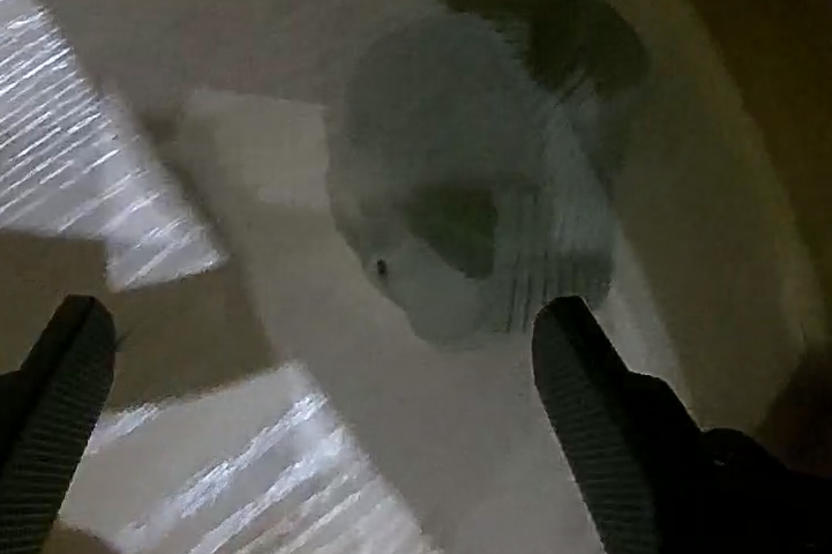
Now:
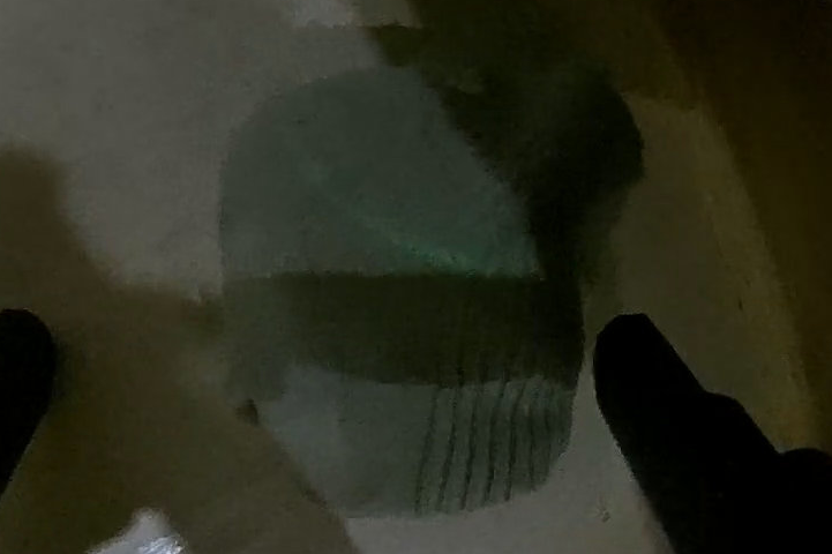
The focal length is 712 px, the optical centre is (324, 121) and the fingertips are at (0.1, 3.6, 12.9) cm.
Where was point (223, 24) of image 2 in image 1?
out of view
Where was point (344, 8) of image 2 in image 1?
out of view
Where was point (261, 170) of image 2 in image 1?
[369, 103]
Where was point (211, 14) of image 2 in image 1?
out of view
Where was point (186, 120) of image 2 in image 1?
[310, 69]
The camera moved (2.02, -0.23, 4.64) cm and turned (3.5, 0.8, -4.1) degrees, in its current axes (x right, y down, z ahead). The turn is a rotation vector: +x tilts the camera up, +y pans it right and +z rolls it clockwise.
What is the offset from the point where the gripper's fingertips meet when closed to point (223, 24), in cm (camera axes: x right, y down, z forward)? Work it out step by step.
Same point in image 1: out of view, so can't triangulate
Depth by eye ≈ 14.1 cm
Right of the camera = (x − centre x) × depth ÷ focal length = (223 − 324) × 14.1 ÷ 712 = -2.0 cm
Down from the camera = (y − centre y) × depth ÷ focal length = (24 − 121) × 14.1 ÷ 712 = -1.9 cm
From the fingertips = (right, down, depth) − fingertips = (-2.0, -1.9, 14.1) − (0.1, 3.6, 12.9) = (-2.1, -5.5, 1.2) cm
If I closed now, would that point be between the fingertips? no
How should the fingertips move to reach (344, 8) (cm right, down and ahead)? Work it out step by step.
Same point in image 1: out of view, so can't triangulate
Depth by eye ≈ 15.1 cm
Right of the camera = (x − centre x) × depth ÷ focal length = (344 − 324) × 15.1 ÷ 712 = 0.4 cm
Down from the camera = (y − centre y) × depth ÷ focal length = (8 − 121) × 15.1 ÷ 712 = -2.4 cm
From the fingertips = (right, down, depth) − fingertips = (0.4, -2.4, 15.1) − (0.1, 3.6, 12.9) = (0.3, -6.0, 2.2) cm
If I closed now, would that point be between the fingertips? no
